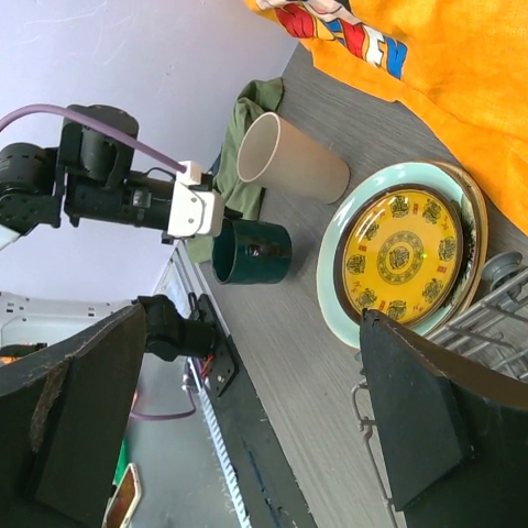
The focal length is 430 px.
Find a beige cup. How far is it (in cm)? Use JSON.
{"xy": [279, 158], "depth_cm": 48.6}
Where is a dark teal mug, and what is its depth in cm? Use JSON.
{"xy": [252, 252], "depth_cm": 53.2}
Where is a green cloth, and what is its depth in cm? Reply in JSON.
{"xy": [260, 98], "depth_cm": 74.8}
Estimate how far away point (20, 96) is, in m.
0.708
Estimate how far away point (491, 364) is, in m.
0.358
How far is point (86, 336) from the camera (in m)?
0.110
